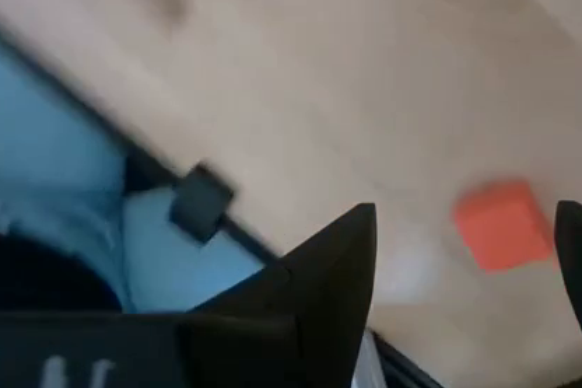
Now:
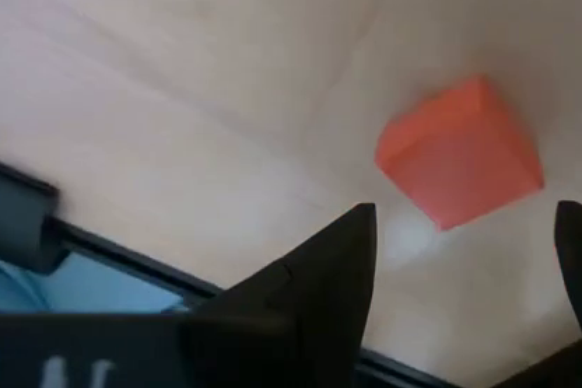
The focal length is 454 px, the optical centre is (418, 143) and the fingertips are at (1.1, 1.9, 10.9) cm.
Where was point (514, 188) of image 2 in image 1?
[537, 249]
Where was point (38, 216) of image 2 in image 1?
[219, 208]
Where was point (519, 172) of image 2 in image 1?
[538, 242]
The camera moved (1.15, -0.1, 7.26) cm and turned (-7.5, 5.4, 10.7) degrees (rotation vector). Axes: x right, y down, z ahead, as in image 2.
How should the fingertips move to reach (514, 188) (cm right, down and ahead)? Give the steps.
In image 1: (537, 249)
Lens distortion: small
Without the rotation = (537, 249) rotated by (7.5, -5.4, -10.7) degrees = (502, 168)
Disparity in y = 168 - 188 = -20 px
Pixels from centre = 168 - 143 = 25 px
Depth = (focal length * move down - pixels from centre * move ahead) / disparity = (454 * (-0.1) - 25 * 7.26) / (-20) = (-45.4 - 181.5) / (-20) = -226.9 / (-20) = 11.3 cm
Right of the camera = (x - centre x) * depth / focal length = (514 - 418) * 11.3 / 454 = 2.4 cm
Down from the camera = (y - centre y) * depth / focal length = (188 - 143) * 11.3 / 454 = 1.1 cm
Offset = (right, down, depth) - fingertips = (2.4, 1.1, 11.3) - (1.1, 1.9, 10.9) = (1.3, -0.8, 0.4) cm
Is that point where the fingertips would close? maybe
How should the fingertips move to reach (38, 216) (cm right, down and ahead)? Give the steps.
In image 1: (219, 208)
Lens distortion: small
Without the rotation = (219, 208) rotated by (7.5, -5.4, -10.7) degrees = (180, 191)
Disparity in x = 180 - 38 = 142 px
Pixels from centre = 180 - 418 = -238 px
Depth = (focal length * move right - pixels from centre * move ahead) / disparity = (454 * 1.15 - (-238) * 7.26) / 142 = (522.1 - (-1727.88)) / 142 = 2249.98 / 142 = 15.8 cm
Right of the camera ≈ -13.4 cm
Down from the camera ≈ 2.6 cm
Offset = (right, down, depth) - fingertips = (-13.4, 2.6, 15.8) - (1.1, 1.9, 10.9) = (-14.5, 0.7, 4.9) cm
Is that point where the fingertips would close? no
